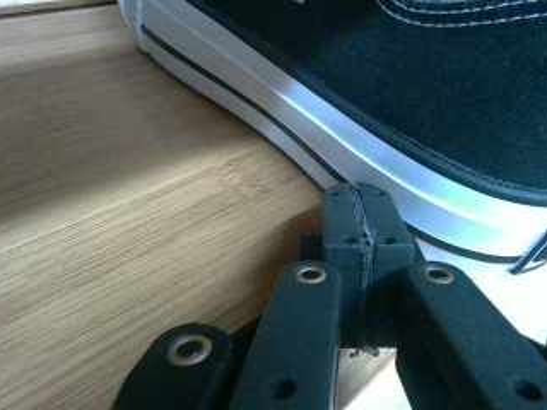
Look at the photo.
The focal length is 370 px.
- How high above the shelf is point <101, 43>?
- 0.0 in
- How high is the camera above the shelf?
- 3.7 in
